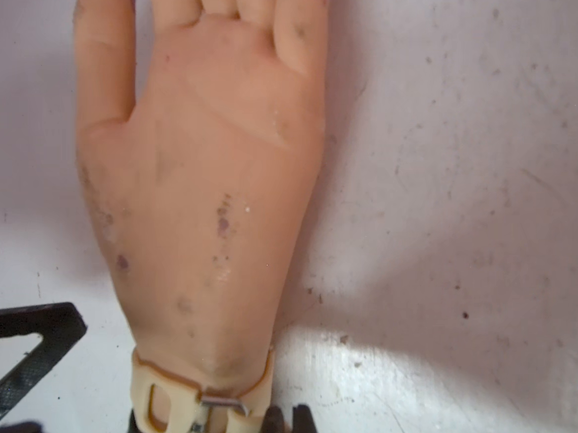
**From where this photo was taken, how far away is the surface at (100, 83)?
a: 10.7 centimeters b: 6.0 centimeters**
a: 10.7 centimeters

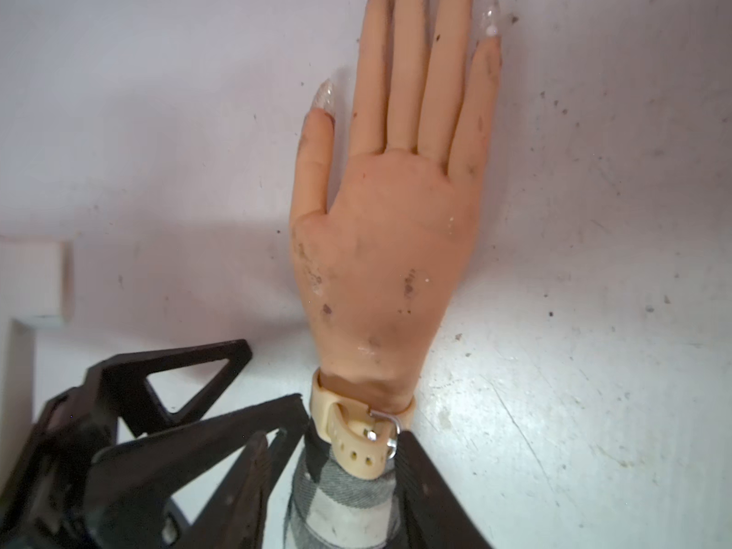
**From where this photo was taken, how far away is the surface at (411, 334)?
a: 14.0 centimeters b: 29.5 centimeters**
a: 14.0 centimeters

